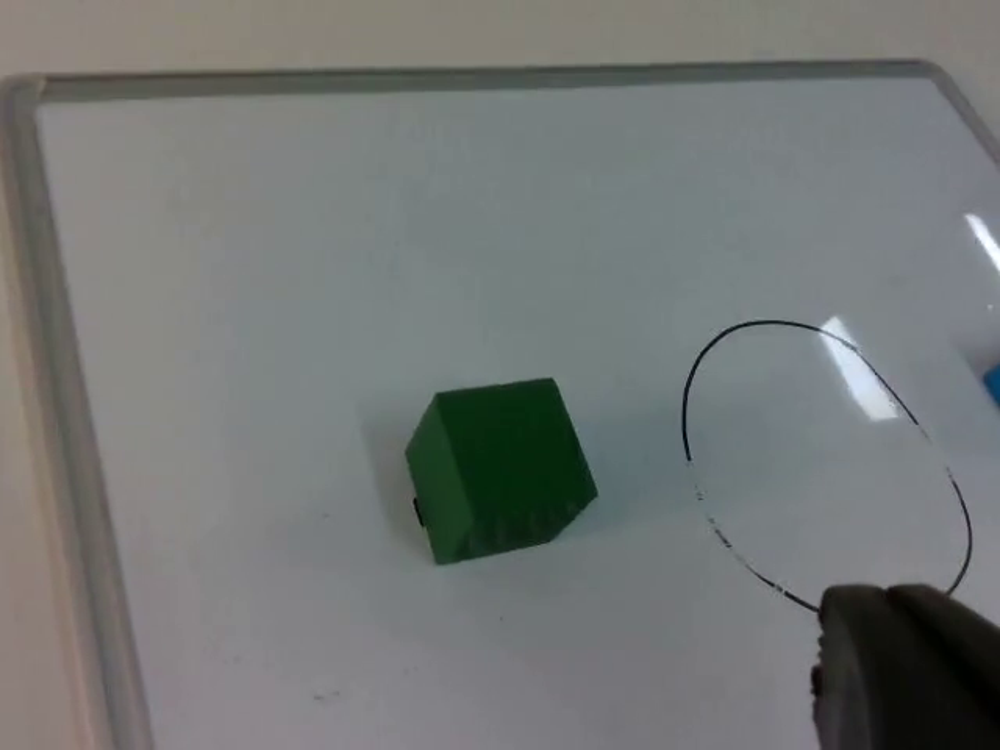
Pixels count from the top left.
Operator: Confirm or deny: the green cube at (494,453) is wider than 6 in. Reply YES or NO.
Robot: NO
